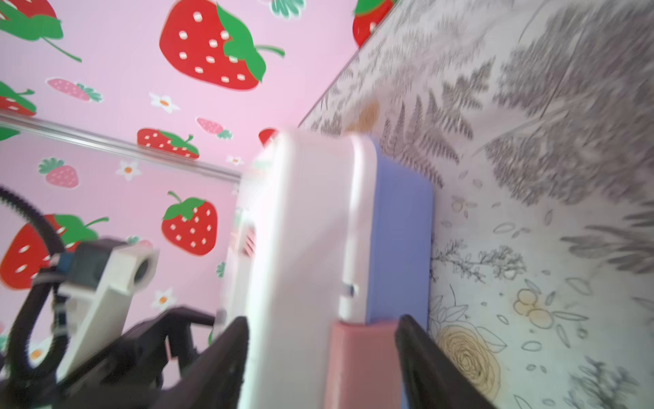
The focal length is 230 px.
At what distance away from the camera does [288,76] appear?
1.433ft

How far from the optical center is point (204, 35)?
0.37 m

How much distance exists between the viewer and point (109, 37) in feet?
1.28

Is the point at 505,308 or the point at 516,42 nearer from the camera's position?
the point at 505,308

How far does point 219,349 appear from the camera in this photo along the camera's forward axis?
7.4 cm

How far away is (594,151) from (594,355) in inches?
3.40

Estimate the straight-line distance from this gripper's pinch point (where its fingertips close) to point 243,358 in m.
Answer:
0.03

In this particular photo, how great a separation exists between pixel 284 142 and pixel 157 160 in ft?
2.64

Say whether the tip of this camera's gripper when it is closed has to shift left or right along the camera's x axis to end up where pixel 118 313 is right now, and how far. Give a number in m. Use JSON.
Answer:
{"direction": "left", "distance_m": 0.165}

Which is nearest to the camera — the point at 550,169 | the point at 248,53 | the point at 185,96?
the point at 550,169

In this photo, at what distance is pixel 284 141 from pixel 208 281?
78.1 centimetres

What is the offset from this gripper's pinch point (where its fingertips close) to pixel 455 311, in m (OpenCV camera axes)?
(0.088, 0.019, 0.057)

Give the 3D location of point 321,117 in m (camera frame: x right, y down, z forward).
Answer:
(-0.005, -0.139, 0.414)

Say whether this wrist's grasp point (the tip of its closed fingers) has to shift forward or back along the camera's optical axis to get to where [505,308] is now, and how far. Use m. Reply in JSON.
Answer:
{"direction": "forward", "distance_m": 0.034}

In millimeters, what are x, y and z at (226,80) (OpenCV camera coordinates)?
(-196, -222, 460)

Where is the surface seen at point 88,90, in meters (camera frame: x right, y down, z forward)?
(-0.523, -0.225, 0.507)

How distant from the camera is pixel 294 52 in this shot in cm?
38.9

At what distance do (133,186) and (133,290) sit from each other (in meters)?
0.69

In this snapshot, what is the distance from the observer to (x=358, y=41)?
362 millimetres

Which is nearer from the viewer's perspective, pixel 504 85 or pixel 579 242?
pixel 579 242

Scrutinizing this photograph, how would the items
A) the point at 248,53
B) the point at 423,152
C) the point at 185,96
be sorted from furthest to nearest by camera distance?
the point at 185,96
the point at 248,53
the point at 423,152

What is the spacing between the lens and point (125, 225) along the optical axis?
0.68 meters

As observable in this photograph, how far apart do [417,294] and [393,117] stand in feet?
0.54

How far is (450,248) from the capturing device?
162mm

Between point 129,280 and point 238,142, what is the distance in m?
0.55

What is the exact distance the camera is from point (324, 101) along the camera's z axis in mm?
410
